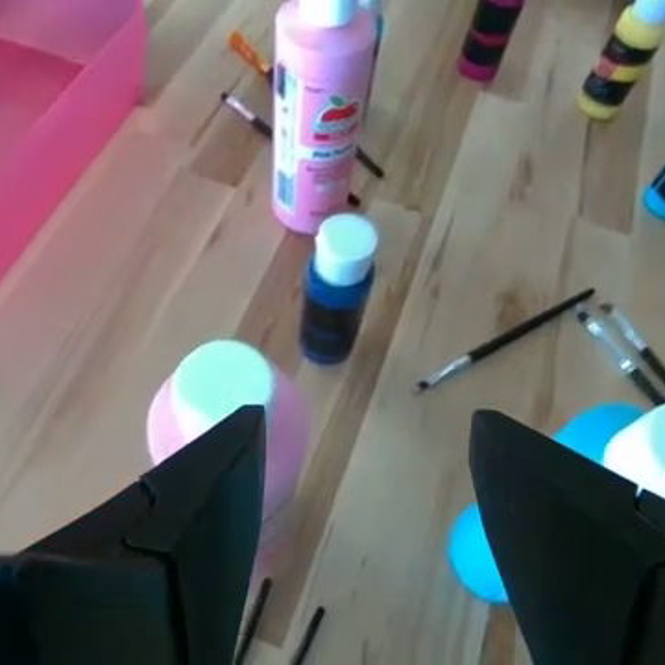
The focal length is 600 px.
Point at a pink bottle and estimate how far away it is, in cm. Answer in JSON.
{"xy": [327, 36], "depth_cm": 27.9}
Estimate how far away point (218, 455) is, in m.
0.08
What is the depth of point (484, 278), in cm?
38.8
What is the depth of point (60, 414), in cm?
32.2
